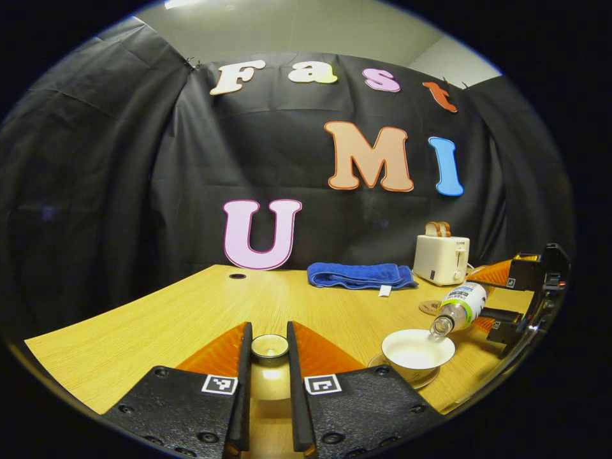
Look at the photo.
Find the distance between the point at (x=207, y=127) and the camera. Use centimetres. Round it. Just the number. 71
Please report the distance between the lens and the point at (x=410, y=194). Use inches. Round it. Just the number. 28
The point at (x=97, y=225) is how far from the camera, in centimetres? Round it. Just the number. 37
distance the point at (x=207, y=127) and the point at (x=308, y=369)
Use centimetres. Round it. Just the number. 95
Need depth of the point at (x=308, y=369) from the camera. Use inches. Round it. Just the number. 3
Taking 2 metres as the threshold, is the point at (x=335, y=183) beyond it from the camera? No
